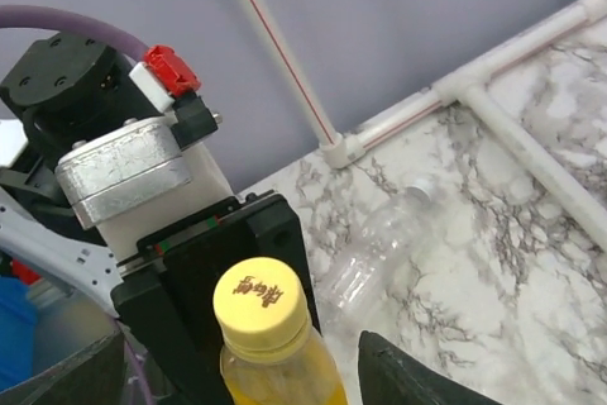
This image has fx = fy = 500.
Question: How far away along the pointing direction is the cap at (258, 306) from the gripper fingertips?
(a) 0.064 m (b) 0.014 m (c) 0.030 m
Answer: b

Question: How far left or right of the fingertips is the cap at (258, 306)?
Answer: 0.006 m to the right

